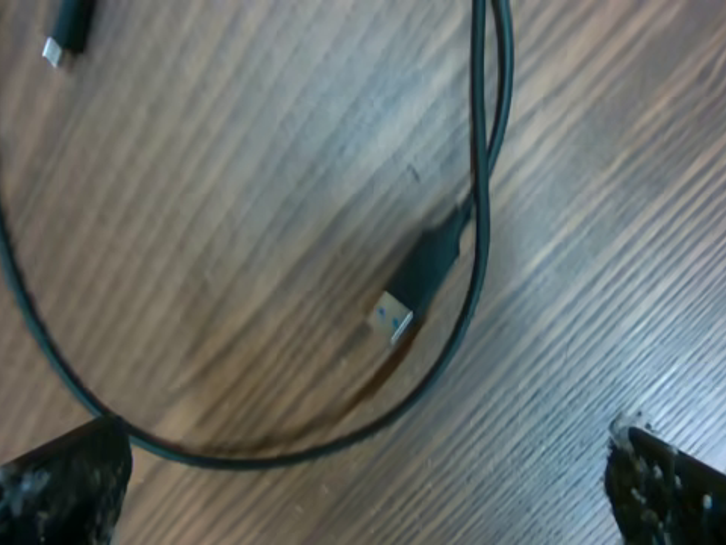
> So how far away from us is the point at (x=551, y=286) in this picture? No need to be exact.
That's 16 centimetres.
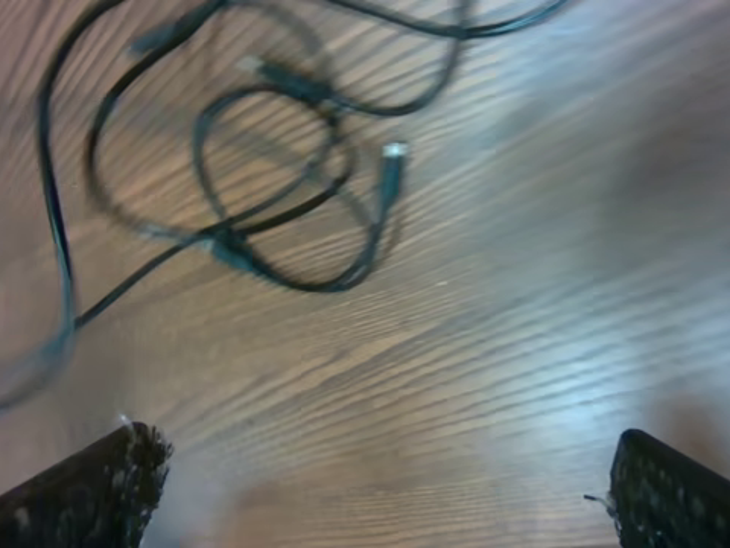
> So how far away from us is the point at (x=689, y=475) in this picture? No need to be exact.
That's 7 centimetres.
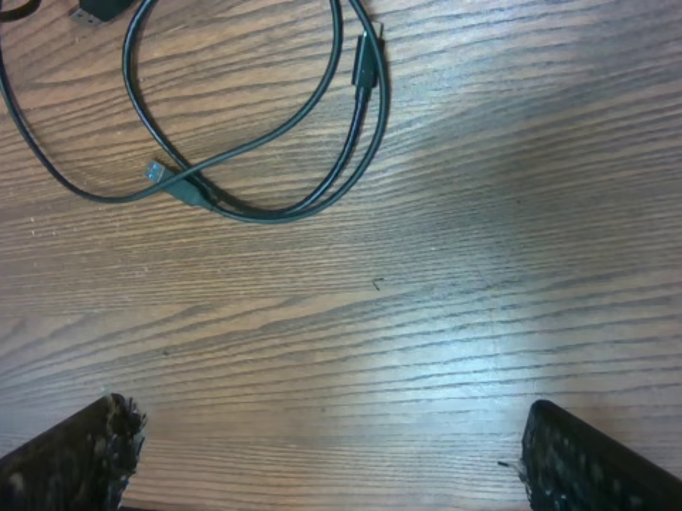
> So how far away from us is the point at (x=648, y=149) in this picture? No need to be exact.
That's 20 centimetres.
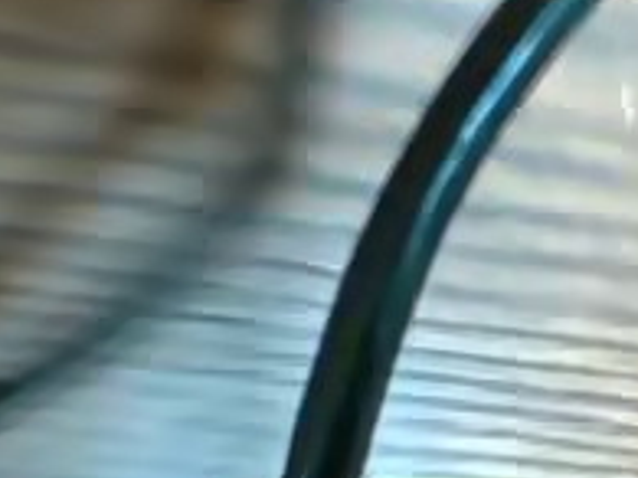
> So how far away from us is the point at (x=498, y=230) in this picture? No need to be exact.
That's 13 centimetres.
